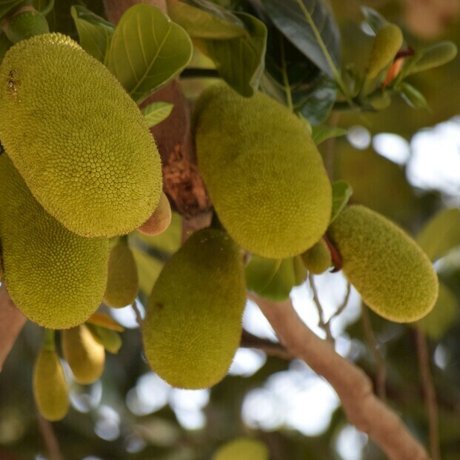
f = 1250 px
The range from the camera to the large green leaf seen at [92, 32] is 5 feet.
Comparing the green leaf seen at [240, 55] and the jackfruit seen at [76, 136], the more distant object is the green leaf.
